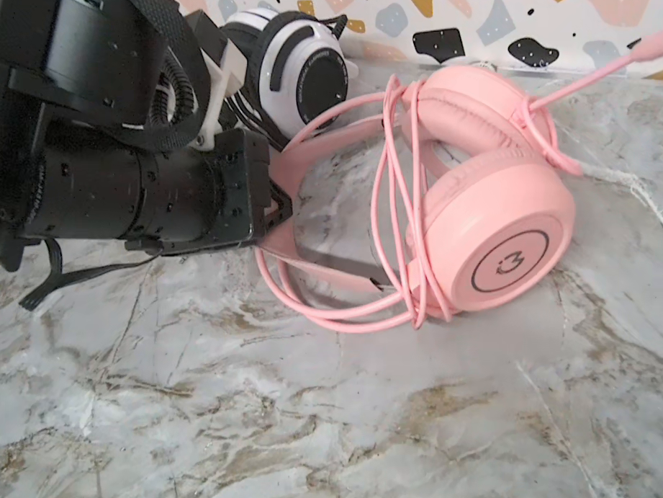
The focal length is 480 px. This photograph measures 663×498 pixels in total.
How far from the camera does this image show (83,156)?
241 mm

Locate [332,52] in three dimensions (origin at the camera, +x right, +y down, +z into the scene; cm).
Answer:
(0.4, -16.1, 43.9)

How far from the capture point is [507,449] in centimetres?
26.7

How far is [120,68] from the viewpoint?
224 mm

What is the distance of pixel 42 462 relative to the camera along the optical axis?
0.355 m

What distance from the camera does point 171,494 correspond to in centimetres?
31.3

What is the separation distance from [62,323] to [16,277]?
3.69 inches

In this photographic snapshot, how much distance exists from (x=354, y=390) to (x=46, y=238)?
19.1 centimetres

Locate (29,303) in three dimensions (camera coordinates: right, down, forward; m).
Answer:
(-0.253, 0.045, 0.437)

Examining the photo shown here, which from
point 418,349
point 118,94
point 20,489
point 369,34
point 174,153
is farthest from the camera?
point 369,34

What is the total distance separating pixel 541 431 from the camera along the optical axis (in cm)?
26.8

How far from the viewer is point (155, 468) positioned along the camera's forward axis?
0.327 meters

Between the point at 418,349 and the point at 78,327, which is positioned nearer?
the point at 418,349

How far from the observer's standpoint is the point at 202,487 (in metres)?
0.310

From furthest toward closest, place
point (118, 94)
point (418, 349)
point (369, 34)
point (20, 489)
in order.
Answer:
point (369, 34), point (20, 489), point (418, 349), point (118, 94)

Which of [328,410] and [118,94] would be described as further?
[328,410]

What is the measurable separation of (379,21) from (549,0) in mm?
181

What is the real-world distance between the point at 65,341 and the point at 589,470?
1.311 feet

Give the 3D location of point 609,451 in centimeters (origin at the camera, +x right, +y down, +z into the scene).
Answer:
(15.5, 10.6, 25.1)

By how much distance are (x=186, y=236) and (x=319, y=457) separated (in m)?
0.152

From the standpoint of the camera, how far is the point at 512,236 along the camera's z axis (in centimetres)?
26.5

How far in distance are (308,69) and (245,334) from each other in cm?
21.4

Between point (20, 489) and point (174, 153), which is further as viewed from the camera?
point (20, 489)
